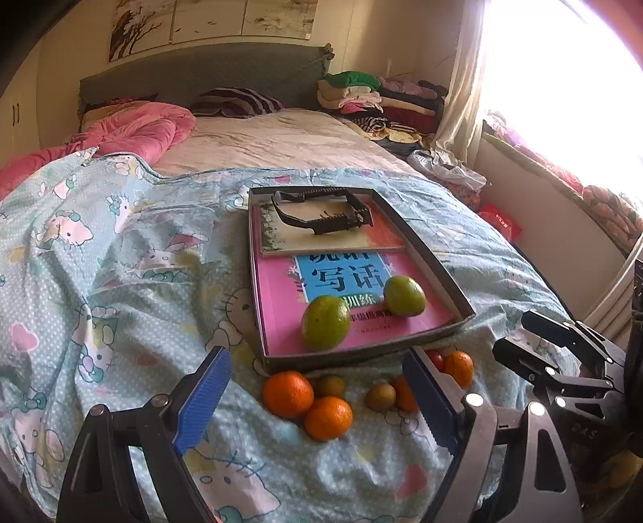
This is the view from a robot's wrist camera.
Estimate depth: the spot at pixel column 208, row 301. I need it in m. Leave out the unit.

0.238

Which is closer to the camera if you compare the spot at pixel column 235, row 124 and the spot at pixel column 453, row 108?

spot at pixel column 235, row 124

What distance is the spot at pixel column 480, row 225 from the camera at (m)? Leave out the unit.

0.474

What depth does the camera see the spot at pixel column 338, row 104 at (m)? Leave out the unit.

1.418

The spot at pixel column 127, row 203 — depth (m)? Leave out the unit.

0.340

